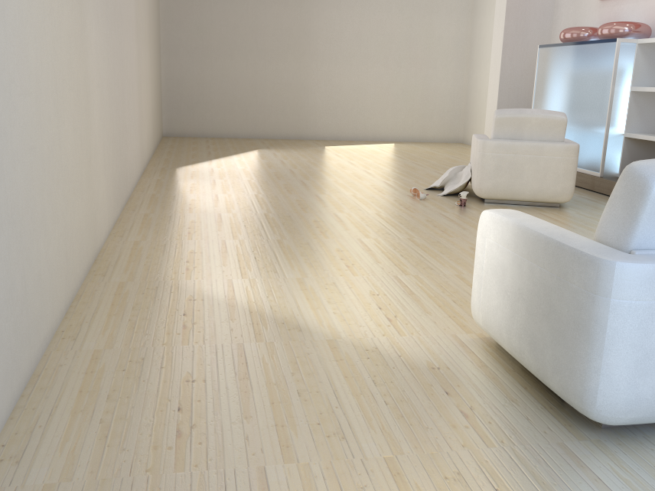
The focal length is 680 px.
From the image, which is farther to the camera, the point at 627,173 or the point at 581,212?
the point at 581,212

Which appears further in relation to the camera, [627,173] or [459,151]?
[459,151]

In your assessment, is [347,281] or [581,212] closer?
[347,281]

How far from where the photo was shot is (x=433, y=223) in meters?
5.18

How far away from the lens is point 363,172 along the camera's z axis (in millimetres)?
7973

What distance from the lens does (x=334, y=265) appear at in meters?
3.90

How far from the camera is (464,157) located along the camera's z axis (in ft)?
32.8

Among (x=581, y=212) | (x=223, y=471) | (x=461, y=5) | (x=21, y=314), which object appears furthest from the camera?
(x=461, y=5)

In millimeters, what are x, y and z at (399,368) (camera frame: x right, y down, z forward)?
(267, 458, 2521)

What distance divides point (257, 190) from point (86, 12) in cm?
294

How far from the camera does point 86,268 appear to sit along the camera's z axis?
3.56 metres

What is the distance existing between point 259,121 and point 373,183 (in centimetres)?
524

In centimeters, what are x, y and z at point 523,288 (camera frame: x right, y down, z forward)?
(68, 15, 234)

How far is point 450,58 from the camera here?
12179 mm

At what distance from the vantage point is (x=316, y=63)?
11.8 metres

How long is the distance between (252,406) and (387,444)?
0.47 meters

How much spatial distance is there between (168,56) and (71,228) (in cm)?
884

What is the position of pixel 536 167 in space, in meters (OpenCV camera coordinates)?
(1.84, -0.68, 5.93)

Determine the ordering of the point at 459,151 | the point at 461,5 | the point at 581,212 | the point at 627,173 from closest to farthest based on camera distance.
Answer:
the point at 627,173
the point at 581,212
the point at 459,151
the point at 461,5

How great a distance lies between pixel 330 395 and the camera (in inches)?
90.2

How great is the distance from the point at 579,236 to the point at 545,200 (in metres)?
4.02

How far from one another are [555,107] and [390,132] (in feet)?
15.4

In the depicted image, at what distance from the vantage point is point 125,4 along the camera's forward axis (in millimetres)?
5739
